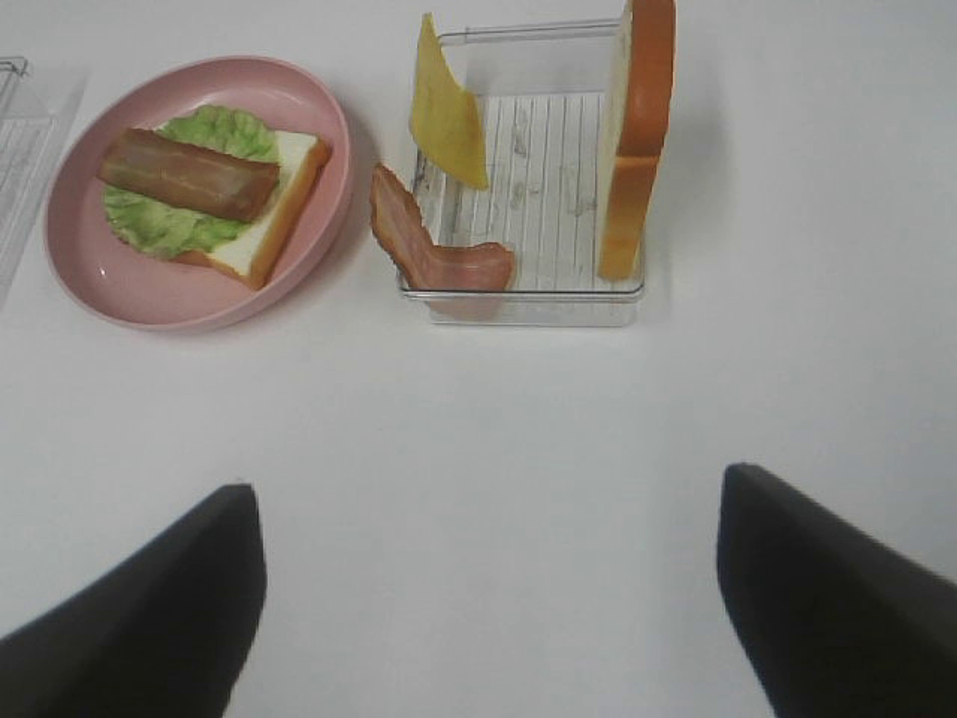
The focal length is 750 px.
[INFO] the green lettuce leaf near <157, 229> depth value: 47.0 centimeters
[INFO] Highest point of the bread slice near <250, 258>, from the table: 2.6 centimeters
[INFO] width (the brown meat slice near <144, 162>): 4.3 centimeters
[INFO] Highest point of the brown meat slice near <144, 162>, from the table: 3.6 centimeters
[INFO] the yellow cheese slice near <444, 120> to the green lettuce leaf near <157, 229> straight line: 19.2 centimeters
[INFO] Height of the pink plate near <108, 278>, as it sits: 3.7 centimeters
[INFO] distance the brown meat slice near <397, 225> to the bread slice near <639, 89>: 13.8 centimeters
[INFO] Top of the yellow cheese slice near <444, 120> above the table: 6.6 centimeters
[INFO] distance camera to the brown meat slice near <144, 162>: 49.0 centimeters
